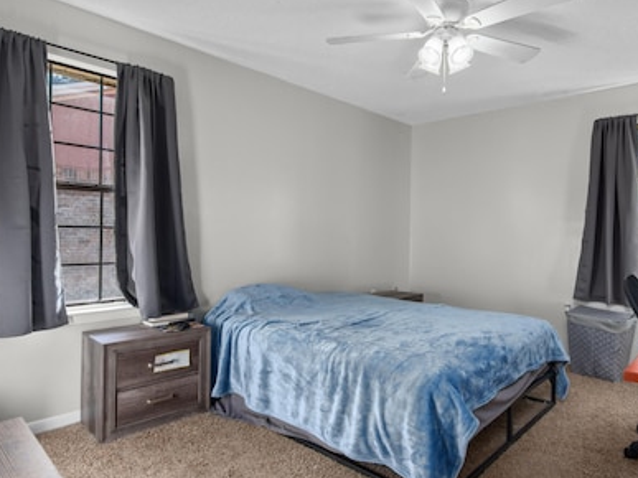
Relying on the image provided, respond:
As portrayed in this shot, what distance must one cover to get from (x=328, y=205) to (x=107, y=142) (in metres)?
1.98

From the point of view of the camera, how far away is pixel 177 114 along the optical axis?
3.44 m

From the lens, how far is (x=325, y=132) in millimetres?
4443

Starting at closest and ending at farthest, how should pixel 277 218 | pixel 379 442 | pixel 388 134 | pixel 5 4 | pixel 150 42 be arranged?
pixel 379 442
pixel 5 4
pixel 150 42
pixel 277 218
pixel 388 134

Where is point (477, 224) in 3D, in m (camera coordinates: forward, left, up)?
(4.72, -1.76, 0.16)

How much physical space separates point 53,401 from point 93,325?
480mm

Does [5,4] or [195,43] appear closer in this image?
[5,4]

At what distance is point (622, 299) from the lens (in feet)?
11.8

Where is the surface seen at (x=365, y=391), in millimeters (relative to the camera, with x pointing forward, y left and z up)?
(2183, -240, -749)

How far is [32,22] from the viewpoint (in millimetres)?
2843

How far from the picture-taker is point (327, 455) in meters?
2.47

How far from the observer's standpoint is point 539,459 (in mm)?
2312

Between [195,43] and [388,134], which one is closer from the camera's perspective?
[195,43]

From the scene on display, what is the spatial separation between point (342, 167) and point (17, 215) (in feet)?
9.07

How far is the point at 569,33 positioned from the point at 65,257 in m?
3.75

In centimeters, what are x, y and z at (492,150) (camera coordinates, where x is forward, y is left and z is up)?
(459, -188, 95)

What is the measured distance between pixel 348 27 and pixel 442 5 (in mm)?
764

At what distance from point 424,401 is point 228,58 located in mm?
3015

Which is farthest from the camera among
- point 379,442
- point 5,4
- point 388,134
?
point 388,134

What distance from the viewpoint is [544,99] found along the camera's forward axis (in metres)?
4.15

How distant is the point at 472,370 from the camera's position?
214cm

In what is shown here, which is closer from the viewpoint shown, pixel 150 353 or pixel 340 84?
pixel 150 353

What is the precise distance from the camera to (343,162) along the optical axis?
15.1 feet
